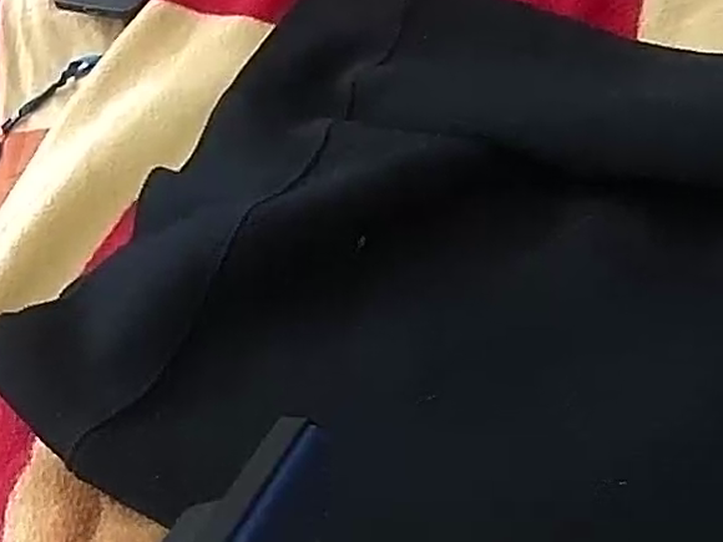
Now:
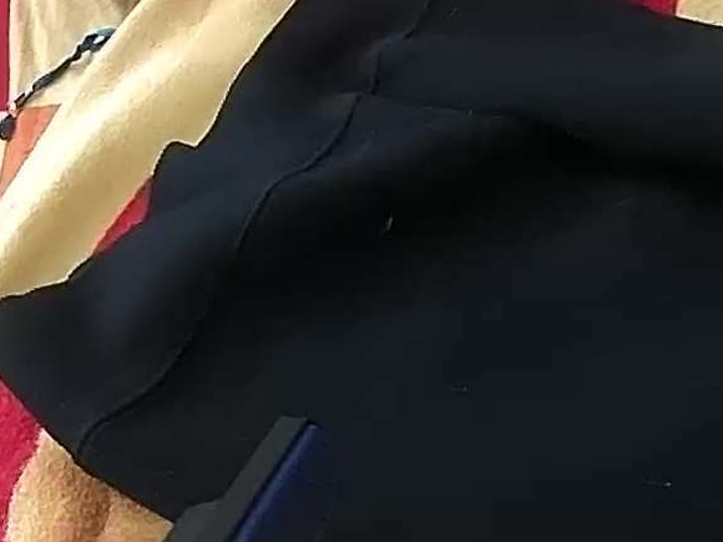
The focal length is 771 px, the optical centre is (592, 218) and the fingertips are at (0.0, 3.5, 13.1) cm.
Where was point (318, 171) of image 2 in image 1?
[294, 193]
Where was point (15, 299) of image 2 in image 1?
[9, 316]
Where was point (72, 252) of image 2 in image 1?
[62, 272]
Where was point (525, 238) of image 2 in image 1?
[493, 255]
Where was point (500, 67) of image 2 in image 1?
[467, 93]
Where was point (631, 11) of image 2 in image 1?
[594, 36]
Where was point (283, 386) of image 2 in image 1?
[268, 397]
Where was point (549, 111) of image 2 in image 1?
[514, 134]
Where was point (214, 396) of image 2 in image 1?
[198, 406]
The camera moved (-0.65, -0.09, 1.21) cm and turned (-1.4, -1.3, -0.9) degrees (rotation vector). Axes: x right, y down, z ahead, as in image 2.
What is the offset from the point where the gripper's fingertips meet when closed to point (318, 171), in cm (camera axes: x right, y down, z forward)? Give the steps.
In image 1: (294, 193)
Lens distortion: too large to triangulate
Depth: about 21.5 cm
Right of the camera: about -8.0 cm
Down from the camera: about -1.4 cm
From the fingertips = (right, down, depth) - fingertips = (-8.0, -1.4, 21.5) - (0.0, 3.5, 13.1) = (-8.0, -4.9, 8.4) cm
If I closed now, would that point be between the fingertips? no
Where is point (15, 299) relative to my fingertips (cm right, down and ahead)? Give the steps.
In image 1: (9, 316)
Lens distortion: too large to triangulate
Depth: about 16.8 cm
Right of the camera: about -15.9 cm
Down from the camera: about 2.2 cm
From the fingertips = (right, down, depth) - fingertips = (-15.9, 2.2, 16.8) - (0.0, 3.5, 13.1) = (-15.9, -1.3, 3.7) cm
If I closed now, would that point be between the fingertips? no
